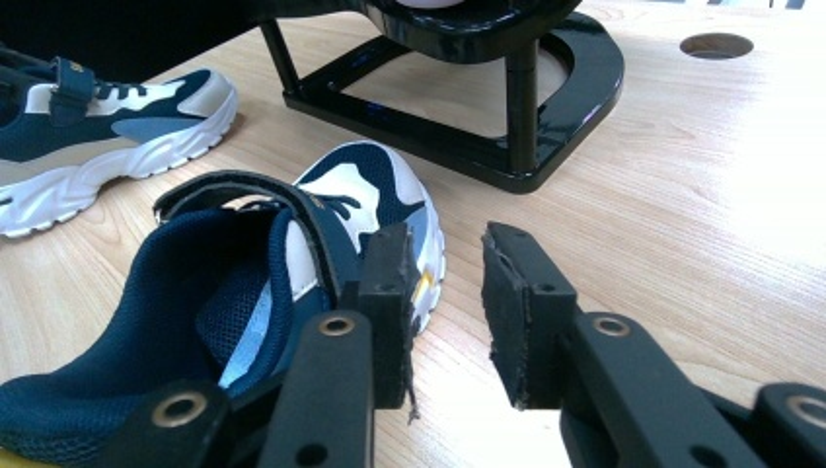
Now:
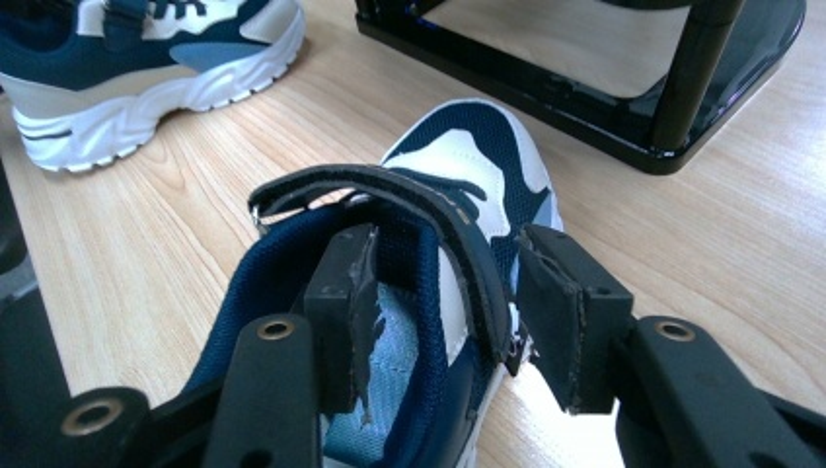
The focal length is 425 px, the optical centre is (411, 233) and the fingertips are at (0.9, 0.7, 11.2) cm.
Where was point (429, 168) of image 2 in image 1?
[318, 190]
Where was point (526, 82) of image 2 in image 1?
[420, 134]
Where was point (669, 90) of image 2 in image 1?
[510, 124]
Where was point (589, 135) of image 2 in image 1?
[468, 168]
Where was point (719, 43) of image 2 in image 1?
[533, 85]
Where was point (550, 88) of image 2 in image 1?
[437, 136]
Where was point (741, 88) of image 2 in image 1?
[580, 125]
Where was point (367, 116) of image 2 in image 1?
[287, 169]
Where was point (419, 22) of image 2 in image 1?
[337, 95]
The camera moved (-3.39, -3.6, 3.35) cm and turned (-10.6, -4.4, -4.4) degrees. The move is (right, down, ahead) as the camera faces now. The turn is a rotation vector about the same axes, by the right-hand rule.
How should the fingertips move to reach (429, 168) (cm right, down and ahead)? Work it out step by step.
Same point in image 1: (318, 190)
Lens distortion: small
With the camera's turn undone = (318, 190) rotated by (10.6, 4.4, 4.4) degrees = (356, 103)
Parallax in x = 356 - 429 = -73 px
Pixels from centre = 356 - 411 = -55 px
Depth = (focal length × move right - pixels from centre × move ahead) / parallax = (425 × (-3.39) - (-55) × 3.35) / (-73) = (-1440.75 - (-184.25)) / (-73) = -1256.5 / (-73) = 17.2 cm
Right of the camera = (x - centre x) × depth / focal length = (429 - 411) × 17.2 / 425 = 0.7 cm
Down from the camera = (y - centre y) × depth / focal length = (168 - 233) × 17.2 / 425 = -2.6 cm
Offset = (right, down, depth) - fingertips = (0.7, -2.6, 17.2) - (0.9, 0.7, 11.2) = (-0.2, -3.3, 6.0) cm
Between the fingers? no
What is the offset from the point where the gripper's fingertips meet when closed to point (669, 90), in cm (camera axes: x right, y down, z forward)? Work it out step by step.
Same point in image 1: (510, 124)
Lens distortion: small
With the camera's turn undone = (510, 124) rotated by (10.6, 4.4, 4.4) degrees = (565, 42)
Parallax in x = 565 - 669 = -104 px
Pixels from centre = 565 - 411 = 154 px
Depth = (focal length × move right - pixels from centre × move ahead) / parallax = (425 × (-3.39) - 154 × 3.35) / (-104) = (-1440.75 - 515.9) / (-104) = -1956.65 / (-104) = 18.8 cm
Right of the camera = (x - centre x) × depth / focal length = (669 - 411) × 18.8 / 425 = 11.4 cm
Down from the camera = (y - centre y) × depth / focal length = (90 - 233) × 18.8 / 425 = -6.3 cm
Offset = (right, down, depth) - fingertips = (11.4, -6.3, 18.8) - (0.9, 0.7, 11.2) = (10.5, -7.0, 7.6) cm
Between the fingers? no
